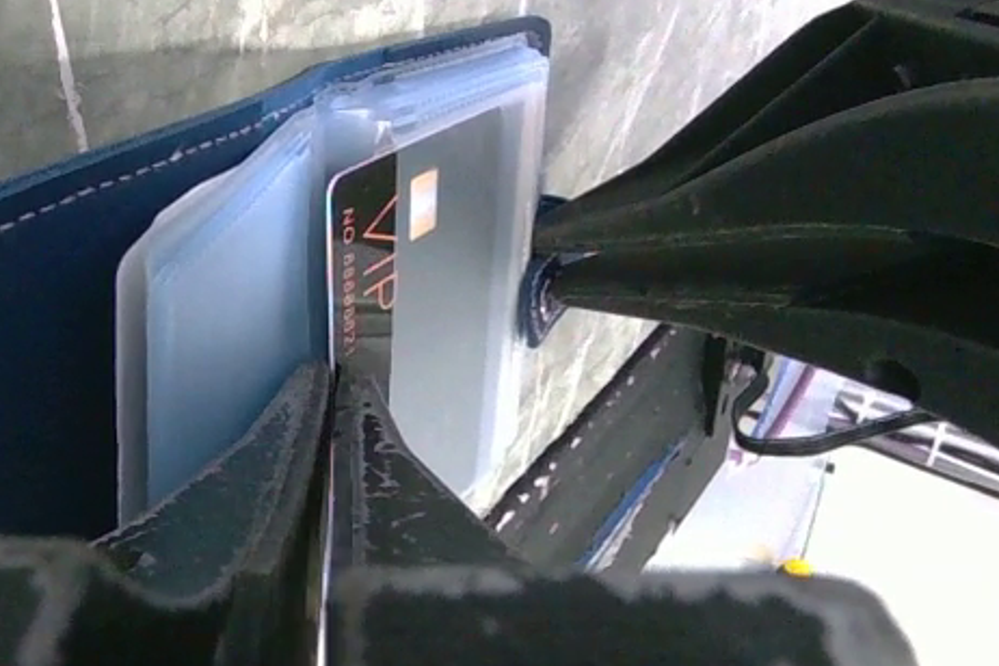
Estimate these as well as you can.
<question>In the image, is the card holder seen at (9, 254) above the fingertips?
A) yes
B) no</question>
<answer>A</answer>
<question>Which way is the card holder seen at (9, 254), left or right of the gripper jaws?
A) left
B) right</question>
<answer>A</answer>
